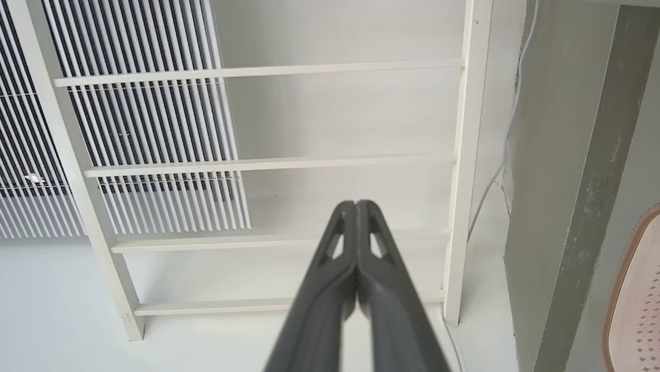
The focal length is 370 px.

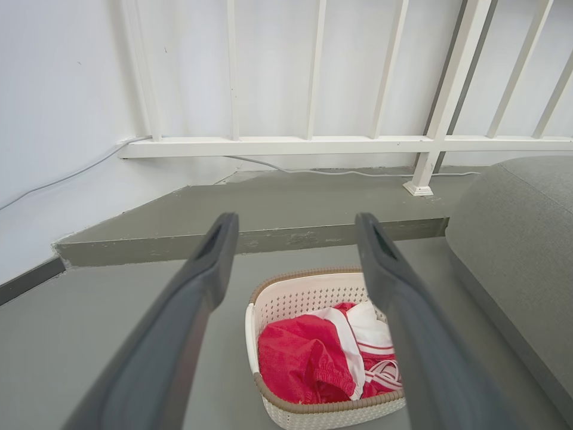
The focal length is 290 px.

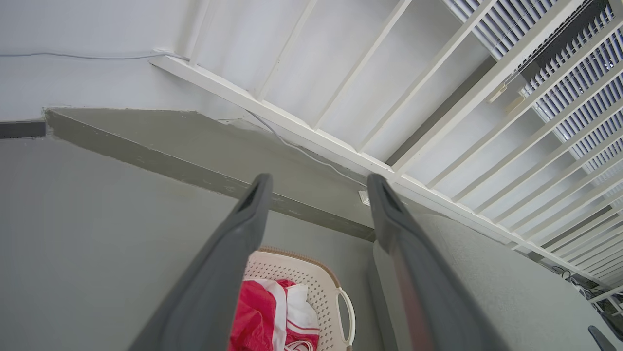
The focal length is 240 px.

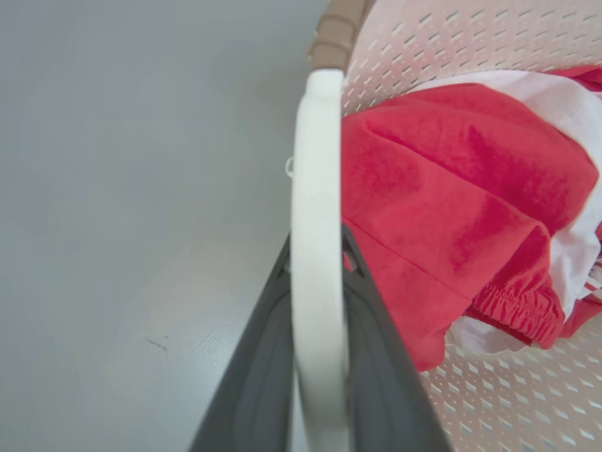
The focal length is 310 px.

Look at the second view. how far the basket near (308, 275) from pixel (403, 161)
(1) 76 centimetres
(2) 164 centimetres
1
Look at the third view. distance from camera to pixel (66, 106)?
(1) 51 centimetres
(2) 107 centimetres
1
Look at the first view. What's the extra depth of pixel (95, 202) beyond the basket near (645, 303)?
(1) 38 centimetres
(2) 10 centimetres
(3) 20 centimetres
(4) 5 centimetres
1
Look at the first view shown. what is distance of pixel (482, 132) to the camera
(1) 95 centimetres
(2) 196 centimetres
1
